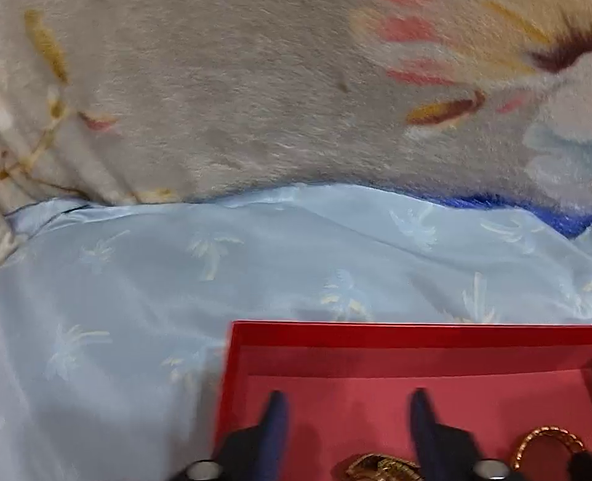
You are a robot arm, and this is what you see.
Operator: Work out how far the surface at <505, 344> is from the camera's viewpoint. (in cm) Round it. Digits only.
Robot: 17
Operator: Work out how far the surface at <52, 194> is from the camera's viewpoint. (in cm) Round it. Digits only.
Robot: 32
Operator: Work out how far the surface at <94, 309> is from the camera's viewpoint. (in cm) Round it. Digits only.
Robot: 22
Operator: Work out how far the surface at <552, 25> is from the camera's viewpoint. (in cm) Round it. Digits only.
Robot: 17
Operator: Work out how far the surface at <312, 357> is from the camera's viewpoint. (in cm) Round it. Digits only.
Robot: 18
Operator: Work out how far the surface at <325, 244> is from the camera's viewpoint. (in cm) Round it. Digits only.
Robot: 26
